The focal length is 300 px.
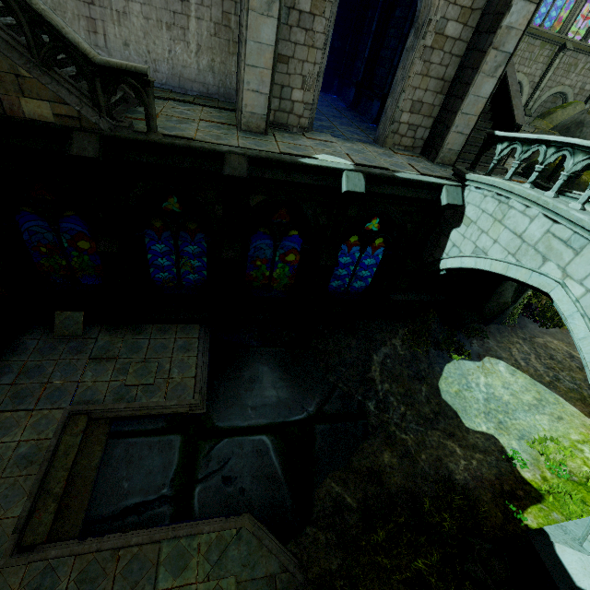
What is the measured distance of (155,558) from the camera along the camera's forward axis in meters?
6.13

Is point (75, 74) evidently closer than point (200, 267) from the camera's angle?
Yes

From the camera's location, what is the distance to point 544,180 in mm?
9836

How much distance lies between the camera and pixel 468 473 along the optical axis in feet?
28.2

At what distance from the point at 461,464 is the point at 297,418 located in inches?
199

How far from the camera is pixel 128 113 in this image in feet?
24.9

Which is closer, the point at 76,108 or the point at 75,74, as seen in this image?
the point at 76,108

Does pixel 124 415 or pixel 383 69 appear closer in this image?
pixel 124 415

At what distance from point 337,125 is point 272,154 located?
567 cm

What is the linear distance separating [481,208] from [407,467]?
7.77 meters

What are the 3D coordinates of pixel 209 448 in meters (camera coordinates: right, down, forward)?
(-2.36, 4.24, 8.16)

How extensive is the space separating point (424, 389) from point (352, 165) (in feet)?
26.5

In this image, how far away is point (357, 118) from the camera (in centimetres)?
1387

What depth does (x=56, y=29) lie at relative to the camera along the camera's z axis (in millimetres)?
5348

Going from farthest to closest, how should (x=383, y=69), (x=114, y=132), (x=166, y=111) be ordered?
(x=383, y=69)
(x=166, y=111)
(x=114, y=132)

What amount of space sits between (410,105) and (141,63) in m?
9.15

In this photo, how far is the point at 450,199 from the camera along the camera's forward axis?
8.72m

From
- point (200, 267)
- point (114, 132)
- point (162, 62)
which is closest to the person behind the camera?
point (114, 132)

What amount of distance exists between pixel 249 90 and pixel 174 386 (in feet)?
28.5

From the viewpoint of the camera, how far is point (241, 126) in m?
8.46

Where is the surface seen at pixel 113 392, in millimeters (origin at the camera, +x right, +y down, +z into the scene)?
(-5229, 2807, 8516)

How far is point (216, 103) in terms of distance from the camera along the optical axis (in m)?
10.3

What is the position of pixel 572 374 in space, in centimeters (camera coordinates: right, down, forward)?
(1167, 335, 1238)
